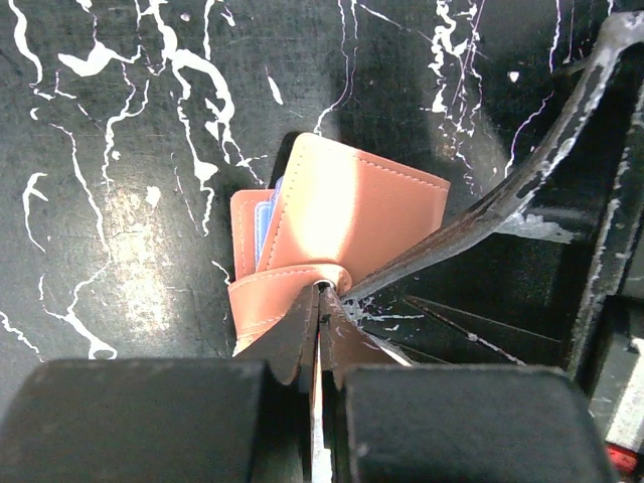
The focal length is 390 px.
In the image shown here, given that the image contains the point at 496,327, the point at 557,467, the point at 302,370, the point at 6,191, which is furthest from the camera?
the point at 6,191

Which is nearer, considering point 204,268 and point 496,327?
point 496,327

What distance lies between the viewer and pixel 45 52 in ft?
0.41

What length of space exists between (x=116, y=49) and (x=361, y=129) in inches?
3.57

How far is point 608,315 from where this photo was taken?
0.255 feet

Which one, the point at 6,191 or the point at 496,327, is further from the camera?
the point at 6,191

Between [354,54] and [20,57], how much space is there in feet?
0.37

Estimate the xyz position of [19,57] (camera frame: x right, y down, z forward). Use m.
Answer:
(-0.097, -0.060, 0.124)

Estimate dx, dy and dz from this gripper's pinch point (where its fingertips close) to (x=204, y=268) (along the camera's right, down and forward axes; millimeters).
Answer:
(-45, -10, 5)

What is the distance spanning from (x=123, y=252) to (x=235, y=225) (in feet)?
0.14

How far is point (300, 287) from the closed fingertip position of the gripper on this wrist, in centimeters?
0.9

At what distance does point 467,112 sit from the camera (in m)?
0.17

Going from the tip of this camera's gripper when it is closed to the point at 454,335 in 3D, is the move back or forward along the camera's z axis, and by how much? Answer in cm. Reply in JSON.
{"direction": "back", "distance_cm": 3.2}

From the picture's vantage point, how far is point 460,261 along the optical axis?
0.356 ft

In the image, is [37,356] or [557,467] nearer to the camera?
[557,467]

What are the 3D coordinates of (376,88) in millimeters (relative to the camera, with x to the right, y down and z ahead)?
(21, -62, 153)

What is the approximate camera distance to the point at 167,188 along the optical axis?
0.473 ft

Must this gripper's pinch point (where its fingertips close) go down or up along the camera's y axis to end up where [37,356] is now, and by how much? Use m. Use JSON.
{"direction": "down", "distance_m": 0.023}

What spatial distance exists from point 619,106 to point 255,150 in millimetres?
112

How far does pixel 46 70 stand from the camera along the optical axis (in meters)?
0.13

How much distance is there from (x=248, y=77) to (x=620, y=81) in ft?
0.37

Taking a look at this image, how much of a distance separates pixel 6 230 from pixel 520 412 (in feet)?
0.54

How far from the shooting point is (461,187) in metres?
0.17

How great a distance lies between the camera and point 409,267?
0.383ft

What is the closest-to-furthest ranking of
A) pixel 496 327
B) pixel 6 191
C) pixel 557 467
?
pixel 557 467 → pixel 496 327 → pixel 6 191

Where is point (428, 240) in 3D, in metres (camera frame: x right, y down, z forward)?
(0.032, -0.001, 0.121)

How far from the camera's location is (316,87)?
148mm
